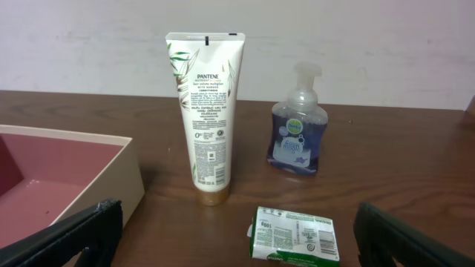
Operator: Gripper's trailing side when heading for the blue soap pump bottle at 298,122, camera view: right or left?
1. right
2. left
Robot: 2. left
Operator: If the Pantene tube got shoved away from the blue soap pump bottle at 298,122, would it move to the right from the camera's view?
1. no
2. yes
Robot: 1. no
